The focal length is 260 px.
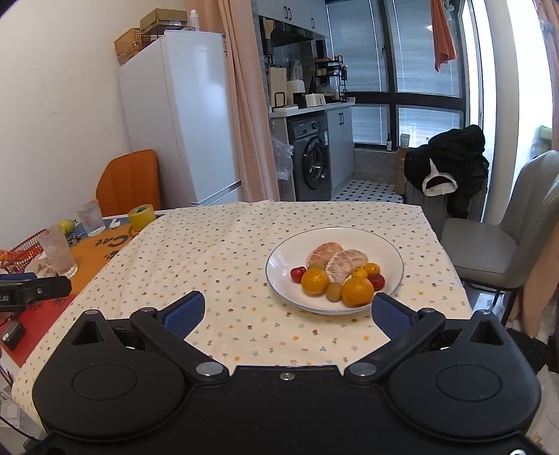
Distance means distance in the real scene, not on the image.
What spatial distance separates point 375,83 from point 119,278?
2.873 meters

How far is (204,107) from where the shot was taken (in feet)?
3.603

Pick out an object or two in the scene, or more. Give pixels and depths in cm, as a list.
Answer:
- grey chair (495, 245): 85.7 cm
- flowered tablecloth (209, 245): 53.4 cm
- white plate (279, 259): 41.9 cm

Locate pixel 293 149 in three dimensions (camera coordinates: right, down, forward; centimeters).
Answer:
(4.2, -56.9, 175.8)

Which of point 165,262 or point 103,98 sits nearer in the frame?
point 165,262

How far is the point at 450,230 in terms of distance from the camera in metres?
1.014

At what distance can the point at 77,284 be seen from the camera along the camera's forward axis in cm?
44.8

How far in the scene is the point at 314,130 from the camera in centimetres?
195.1

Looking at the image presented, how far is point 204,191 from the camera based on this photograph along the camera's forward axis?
120.6cm

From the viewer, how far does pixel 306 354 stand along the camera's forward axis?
286mm

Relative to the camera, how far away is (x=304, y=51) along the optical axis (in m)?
2.443

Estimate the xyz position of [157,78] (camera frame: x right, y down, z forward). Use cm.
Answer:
(-59.6, -69.9, 93.4)

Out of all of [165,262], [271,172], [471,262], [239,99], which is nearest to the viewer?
[165,262]

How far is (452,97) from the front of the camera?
1.947 meters

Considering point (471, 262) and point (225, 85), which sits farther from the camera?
point (225, 85)

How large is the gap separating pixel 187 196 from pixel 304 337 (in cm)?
105.6

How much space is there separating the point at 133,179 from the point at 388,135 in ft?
8.158

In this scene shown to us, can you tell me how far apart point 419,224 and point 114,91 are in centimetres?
160.8
